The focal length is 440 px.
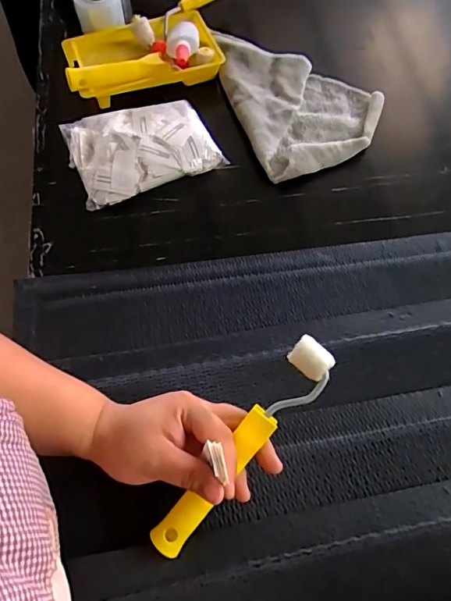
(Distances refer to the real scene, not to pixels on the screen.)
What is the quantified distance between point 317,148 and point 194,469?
0.41 m

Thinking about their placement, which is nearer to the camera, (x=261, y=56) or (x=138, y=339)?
(x=138, y=339)

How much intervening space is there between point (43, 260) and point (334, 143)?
1.268 ft

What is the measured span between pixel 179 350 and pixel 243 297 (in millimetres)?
93

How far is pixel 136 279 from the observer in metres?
0.49

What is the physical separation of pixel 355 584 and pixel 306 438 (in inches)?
4.61

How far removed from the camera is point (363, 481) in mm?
393

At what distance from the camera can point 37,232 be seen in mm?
522

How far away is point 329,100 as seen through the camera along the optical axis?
609 millimetres

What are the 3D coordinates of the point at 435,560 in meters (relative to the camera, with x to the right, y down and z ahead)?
(0.170, 0.210, 0.358)

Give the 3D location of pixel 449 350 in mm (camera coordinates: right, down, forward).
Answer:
(230, 52, 457)

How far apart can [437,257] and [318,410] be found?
24.0 cm

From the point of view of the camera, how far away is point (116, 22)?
63.0 centimetres

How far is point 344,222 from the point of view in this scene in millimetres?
538

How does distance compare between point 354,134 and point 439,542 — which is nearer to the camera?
point 439,542

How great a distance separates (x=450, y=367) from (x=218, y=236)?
11.41 inches

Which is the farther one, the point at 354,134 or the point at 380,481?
the point at 354,134

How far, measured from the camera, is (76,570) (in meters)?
0.34

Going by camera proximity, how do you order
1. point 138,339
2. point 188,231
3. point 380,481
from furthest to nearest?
point 188,231
point 138,339
point 380,481

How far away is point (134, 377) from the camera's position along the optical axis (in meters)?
0.44

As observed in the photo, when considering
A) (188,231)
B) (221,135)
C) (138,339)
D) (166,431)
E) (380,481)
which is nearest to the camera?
(166,431)

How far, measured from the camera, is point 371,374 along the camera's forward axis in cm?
44.2

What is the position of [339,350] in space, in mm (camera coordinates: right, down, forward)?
(116, 51, 452)
